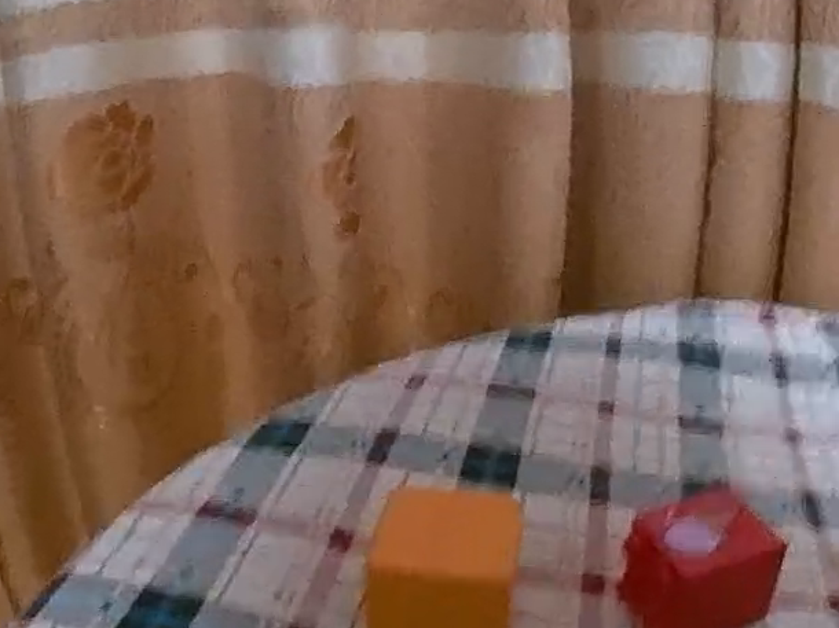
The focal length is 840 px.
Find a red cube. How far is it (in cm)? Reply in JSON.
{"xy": [703, 564], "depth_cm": 21.7}
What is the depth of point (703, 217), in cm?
46.5
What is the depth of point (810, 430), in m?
0.327
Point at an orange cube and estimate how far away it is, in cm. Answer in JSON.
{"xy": [443, 551], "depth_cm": 22.0}
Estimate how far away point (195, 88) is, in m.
0.574
